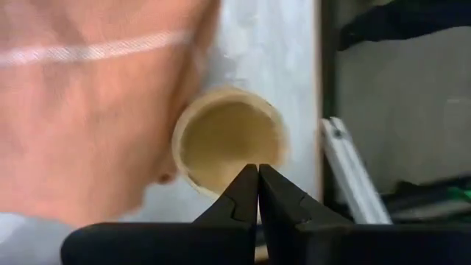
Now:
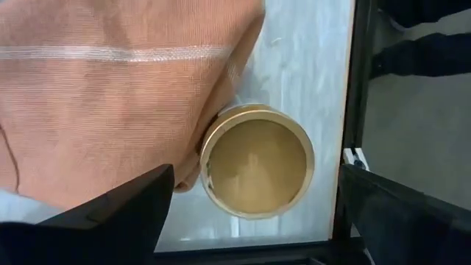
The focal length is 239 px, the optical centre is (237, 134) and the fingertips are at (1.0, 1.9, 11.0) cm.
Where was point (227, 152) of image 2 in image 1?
[200, 138]
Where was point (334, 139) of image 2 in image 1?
[311, 113]
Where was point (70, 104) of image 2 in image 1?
[30, 111]
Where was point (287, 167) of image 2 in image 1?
[262, 145]
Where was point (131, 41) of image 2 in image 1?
[85, 38]
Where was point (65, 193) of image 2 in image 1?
[44, 202]
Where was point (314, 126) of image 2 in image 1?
[290, 101]
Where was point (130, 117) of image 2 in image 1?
[96, 116]
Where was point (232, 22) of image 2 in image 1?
[188, 5]
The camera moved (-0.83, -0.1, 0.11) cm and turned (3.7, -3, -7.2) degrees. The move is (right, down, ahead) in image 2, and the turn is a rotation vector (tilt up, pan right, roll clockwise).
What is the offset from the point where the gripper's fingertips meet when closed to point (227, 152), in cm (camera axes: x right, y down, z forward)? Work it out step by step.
Same point in image 1: (200, 138)
Lens distortion: small, but the parallax is too slight for a reliable depth
Depth ≈ 13.4 cm
Right of the camera = (x - centre x) * depth / focal length = (227 - 237) * 13.4 / 239 = -0.6 cm
Down from the camera = (y - centre y) * depth / focal length = (152 - 134) * 13.4 / 239 = 1.0 cm
From the fingertips = (right, down, depth) - fingertips = (-0.6, 1.0, 13.4) - (1.0, 1.9, 11.0) = (-1.6, -0.9, 2.4) cm
Is that point where the fingertips would close? no
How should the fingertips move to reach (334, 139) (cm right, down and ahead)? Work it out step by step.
Same point in image 1: (311, 113)
Lens distortion: small
Without the rotation = (311, 113) rotated by (-3.7, 3, 7.2) degrees = (326, 139)
Disparity in x = 326 - 334 = -8 px, too small to triangulate
Depth ≈ 24.7 cm
Right of the camera = (x - centre x) * depth / focal length = (334 - 237) * 24.7 / 239 = 10.0 cm
Down from the camera = (y - centre y) * depth / focal length = (139 - 134) * 24.7 / 239 = 0.5 cm
From the fingertips = (right, down, depth) - fingertips = (10.0, 0.5, 24.7) - (1.0, 1.9, 11.0) = (9.0, -1.4, 13.7) cm
Is that point where the fingertips would close? no
